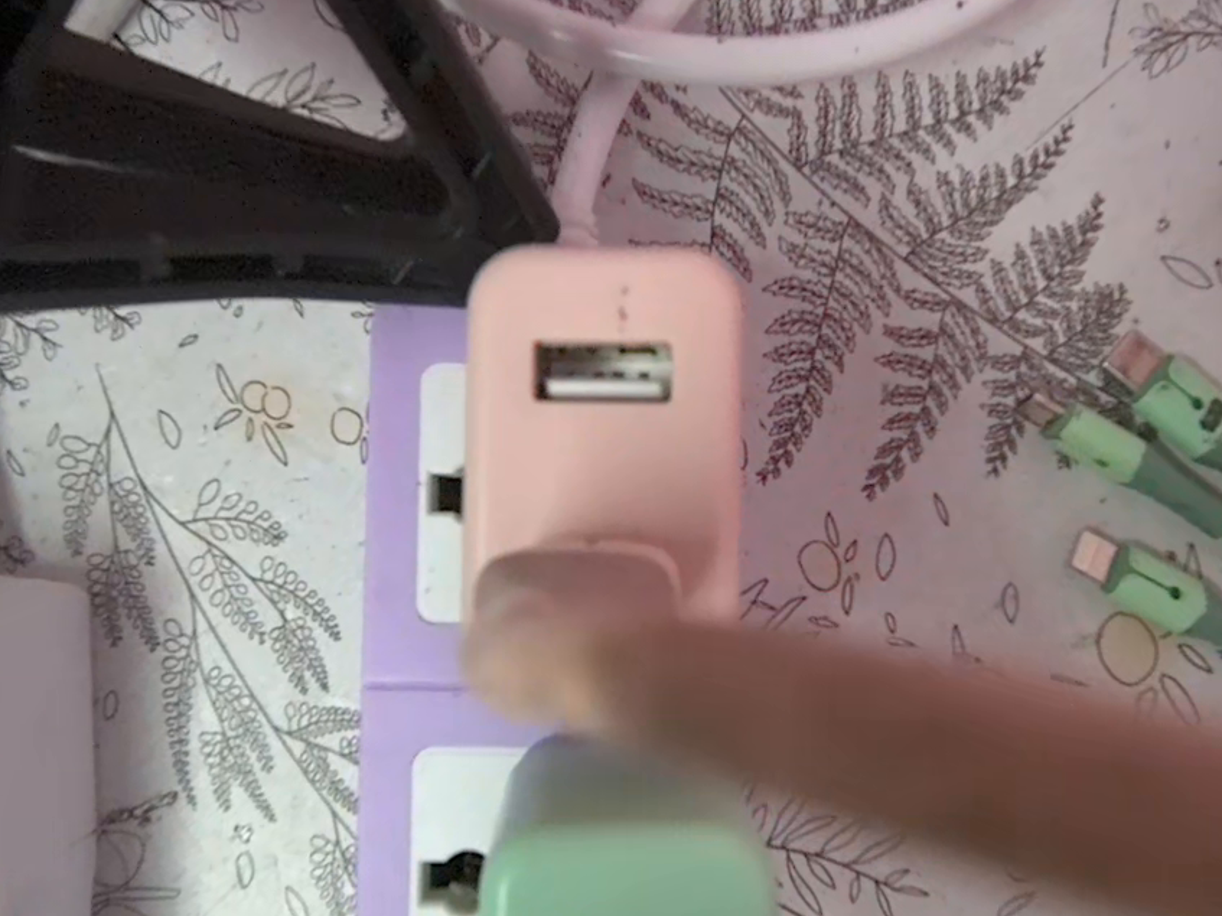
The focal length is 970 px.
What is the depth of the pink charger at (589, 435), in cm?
8.7
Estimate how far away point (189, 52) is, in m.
0.171
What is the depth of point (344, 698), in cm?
16.4
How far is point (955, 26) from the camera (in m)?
0.167
